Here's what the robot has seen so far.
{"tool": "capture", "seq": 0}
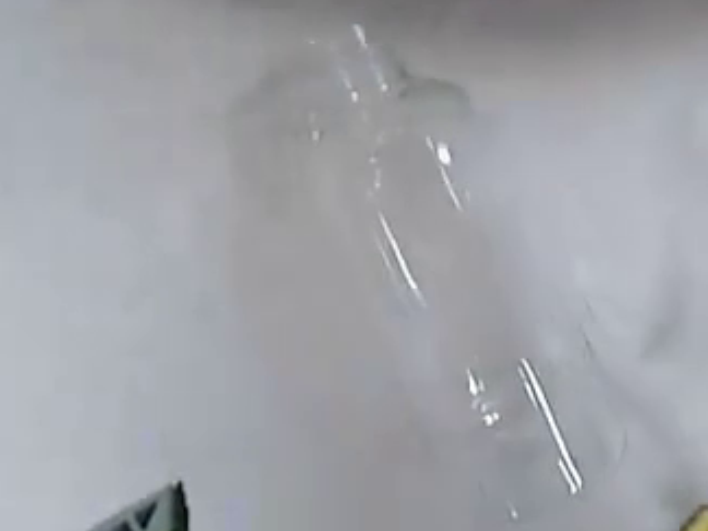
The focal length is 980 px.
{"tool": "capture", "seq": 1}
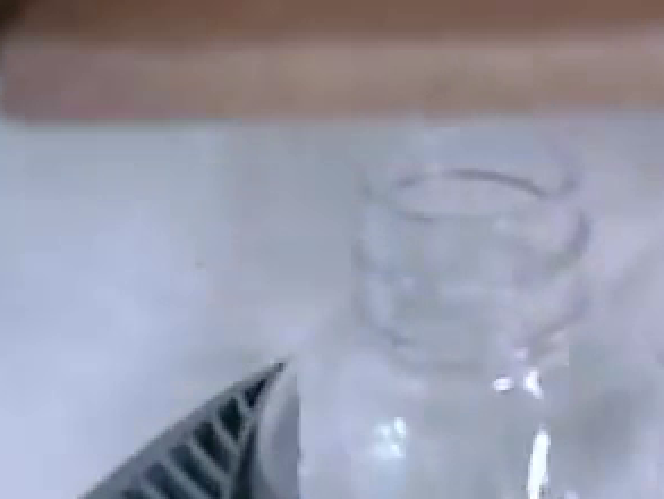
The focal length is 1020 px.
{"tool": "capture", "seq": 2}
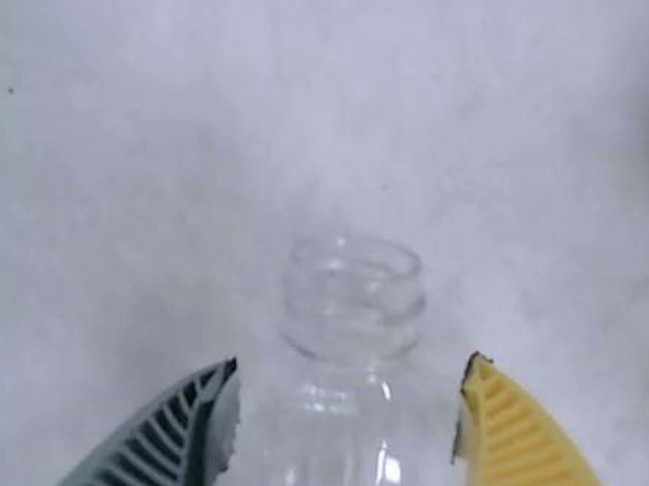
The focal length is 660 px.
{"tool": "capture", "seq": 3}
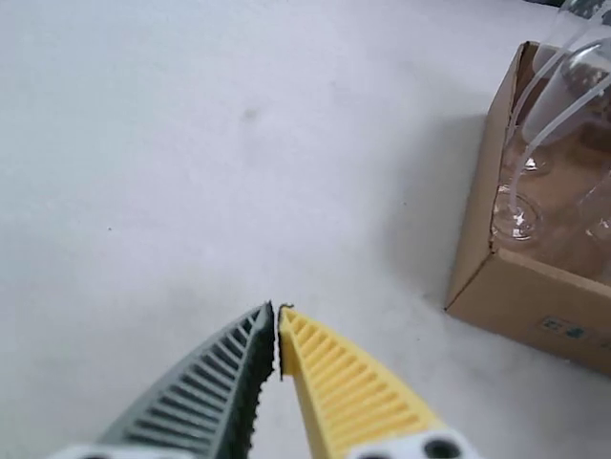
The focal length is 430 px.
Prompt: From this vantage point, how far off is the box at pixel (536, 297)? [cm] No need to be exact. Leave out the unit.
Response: 17

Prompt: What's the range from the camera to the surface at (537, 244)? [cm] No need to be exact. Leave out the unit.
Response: 22

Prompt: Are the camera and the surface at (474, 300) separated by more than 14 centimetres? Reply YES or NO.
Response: YES

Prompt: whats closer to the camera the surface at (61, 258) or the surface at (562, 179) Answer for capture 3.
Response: surface at (61, 258)

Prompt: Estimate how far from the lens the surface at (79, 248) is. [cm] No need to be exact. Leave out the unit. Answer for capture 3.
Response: 20

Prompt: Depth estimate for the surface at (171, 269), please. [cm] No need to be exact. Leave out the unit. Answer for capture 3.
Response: 20

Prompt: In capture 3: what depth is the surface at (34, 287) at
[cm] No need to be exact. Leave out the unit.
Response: 19

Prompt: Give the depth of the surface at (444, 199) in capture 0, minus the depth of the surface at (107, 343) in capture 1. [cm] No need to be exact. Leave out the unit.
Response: 11

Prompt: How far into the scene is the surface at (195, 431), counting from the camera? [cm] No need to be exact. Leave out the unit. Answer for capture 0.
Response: 24

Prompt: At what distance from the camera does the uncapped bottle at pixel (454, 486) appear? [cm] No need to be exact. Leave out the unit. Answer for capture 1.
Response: 10

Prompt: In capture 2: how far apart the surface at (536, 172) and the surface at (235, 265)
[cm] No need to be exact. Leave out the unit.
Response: 8

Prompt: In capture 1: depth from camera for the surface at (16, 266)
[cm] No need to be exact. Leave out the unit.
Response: 13

